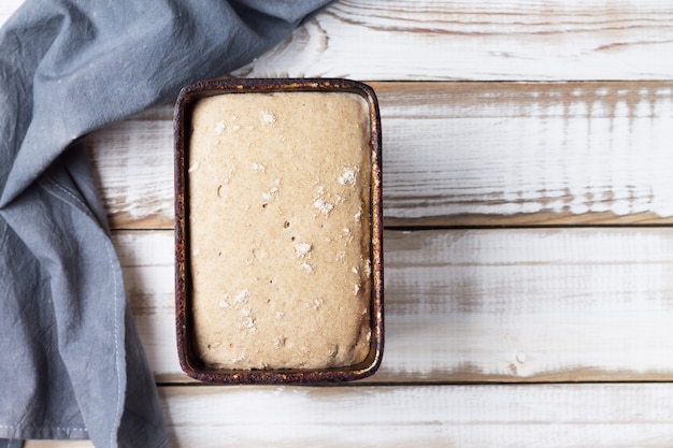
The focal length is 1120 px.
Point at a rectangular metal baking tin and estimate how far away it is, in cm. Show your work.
Pixel: (183, 233)
Edge pixels: (262, 81), (277, 381)
Size in pixels = √((277 − 262)² + (381 − 81)²) = 300 px
Physical size ≈ 21.8 cm
Depth = focal length × physical size ÷ size in pixels = 1120 × 21.8 ÷ 300 = 81.4 cm
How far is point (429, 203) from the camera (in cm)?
99.5
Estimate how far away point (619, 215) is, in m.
1.007
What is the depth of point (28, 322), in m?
0.966
